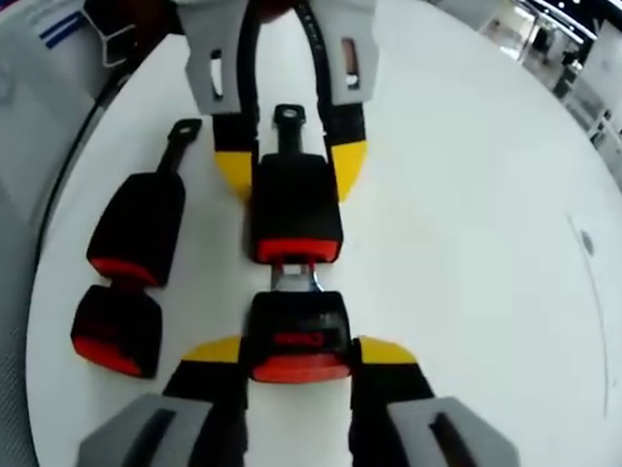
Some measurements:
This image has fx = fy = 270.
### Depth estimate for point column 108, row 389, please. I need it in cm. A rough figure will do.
11 centimetres

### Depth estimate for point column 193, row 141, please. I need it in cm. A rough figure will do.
21 centimetres

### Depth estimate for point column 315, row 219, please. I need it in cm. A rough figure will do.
15 centimetres

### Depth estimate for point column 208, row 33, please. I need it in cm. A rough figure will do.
9 centimetres

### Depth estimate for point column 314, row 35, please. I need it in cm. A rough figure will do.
10 centimetres

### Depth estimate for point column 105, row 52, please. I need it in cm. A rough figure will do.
92 centimetres

